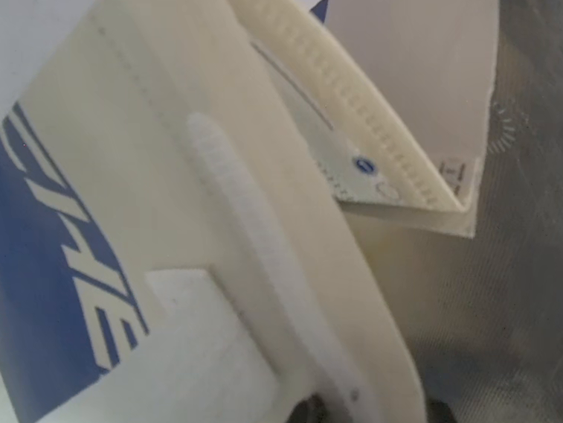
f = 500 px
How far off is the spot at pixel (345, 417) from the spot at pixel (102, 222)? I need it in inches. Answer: 3.2
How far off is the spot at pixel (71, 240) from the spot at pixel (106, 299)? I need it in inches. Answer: 0.8
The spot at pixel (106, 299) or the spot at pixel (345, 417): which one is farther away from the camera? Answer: spot at pixel (106, 299)
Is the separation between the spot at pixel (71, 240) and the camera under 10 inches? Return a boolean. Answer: true
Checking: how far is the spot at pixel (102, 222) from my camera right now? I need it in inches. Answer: 5.4
